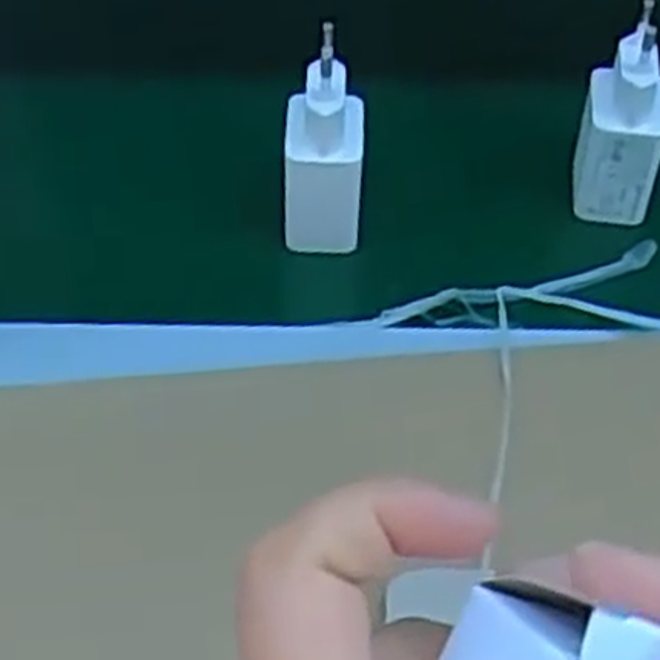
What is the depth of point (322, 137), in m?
0.421
